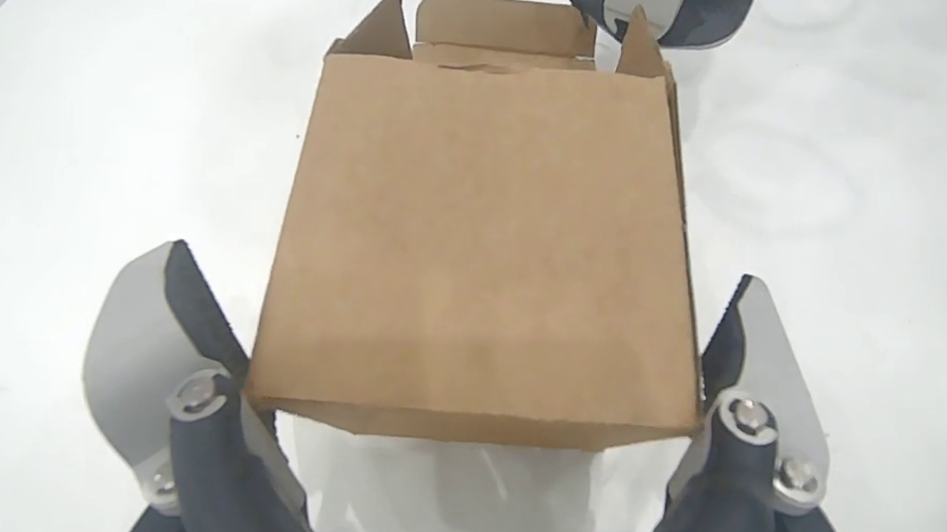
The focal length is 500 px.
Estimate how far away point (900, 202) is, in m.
0.196
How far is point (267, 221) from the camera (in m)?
0.189
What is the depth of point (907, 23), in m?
0.237
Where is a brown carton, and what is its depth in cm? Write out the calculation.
Position in the image: (480, 269)
Endpoints: (289, 205), (684, 236)
Size in the image = sqrt((684 - 289)^2 + (236 - 205)^2) = 396 px
True size ≈ 8.3 cm
Depth = focal length * true size / size in the image = 500 * 8.3 / 396 = 10.5 cm
